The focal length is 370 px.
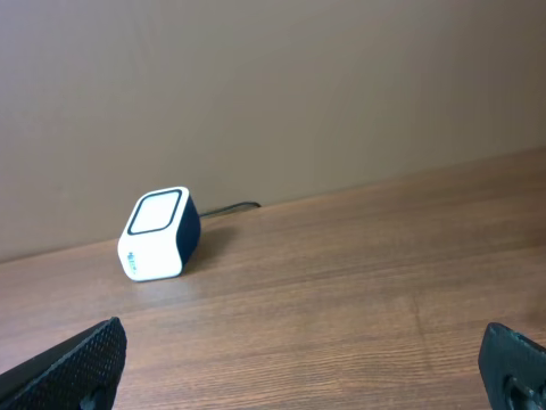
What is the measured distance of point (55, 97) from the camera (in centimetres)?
59.5

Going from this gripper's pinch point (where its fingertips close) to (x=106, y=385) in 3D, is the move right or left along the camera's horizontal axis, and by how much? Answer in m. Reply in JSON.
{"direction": "left", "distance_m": 0.046}

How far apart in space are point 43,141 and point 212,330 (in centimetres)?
45.6

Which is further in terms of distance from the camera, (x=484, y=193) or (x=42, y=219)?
(x=42, y=219)

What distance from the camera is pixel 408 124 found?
56.4 cm

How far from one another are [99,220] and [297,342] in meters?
0.495

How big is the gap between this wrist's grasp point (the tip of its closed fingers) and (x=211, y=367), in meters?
0.289

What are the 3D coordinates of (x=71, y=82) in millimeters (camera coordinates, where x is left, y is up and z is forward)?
(305, 186, 583)

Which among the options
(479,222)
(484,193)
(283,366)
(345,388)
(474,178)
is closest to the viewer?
(345,388)

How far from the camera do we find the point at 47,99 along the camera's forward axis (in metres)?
0.599

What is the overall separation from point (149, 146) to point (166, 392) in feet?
1.313

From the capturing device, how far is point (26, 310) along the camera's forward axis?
55.1cm

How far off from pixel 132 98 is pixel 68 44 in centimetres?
10.9

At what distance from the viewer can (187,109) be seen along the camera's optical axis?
58.6 centimetres

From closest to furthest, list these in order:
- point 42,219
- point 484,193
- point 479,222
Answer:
point 479,222 → point 484,193 → point 42,219

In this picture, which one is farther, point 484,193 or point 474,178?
point 474,178

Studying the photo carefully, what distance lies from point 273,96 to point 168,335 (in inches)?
14.24

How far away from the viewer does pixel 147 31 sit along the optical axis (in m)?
0.537

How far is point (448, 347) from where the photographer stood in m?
0.291

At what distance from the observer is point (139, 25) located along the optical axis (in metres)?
0.535

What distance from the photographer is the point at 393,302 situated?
14.00 inches

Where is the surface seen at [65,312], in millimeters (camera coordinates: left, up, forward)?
(276, -144, 514)

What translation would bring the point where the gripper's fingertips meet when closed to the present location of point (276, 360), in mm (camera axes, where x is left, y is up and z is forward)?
(3, -106, 240)

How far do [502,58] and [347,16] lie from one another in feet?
0.769

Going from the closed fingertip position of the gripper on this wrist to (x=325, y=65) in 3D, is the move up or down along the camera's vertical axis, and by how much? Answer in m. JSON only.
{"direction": "up", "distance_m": 0.239}

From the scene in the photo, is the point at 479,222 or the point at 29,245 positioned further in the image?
the point at 29,245

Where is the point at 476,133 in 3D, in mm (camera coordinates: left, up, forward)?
(-323, 113, 559)
